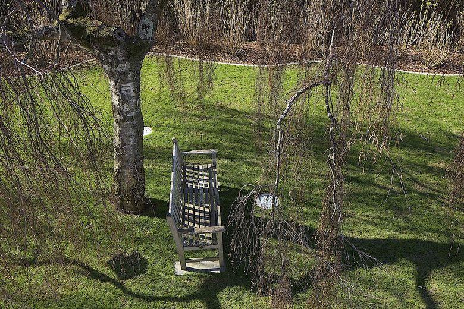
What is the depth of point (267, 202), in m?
3.721
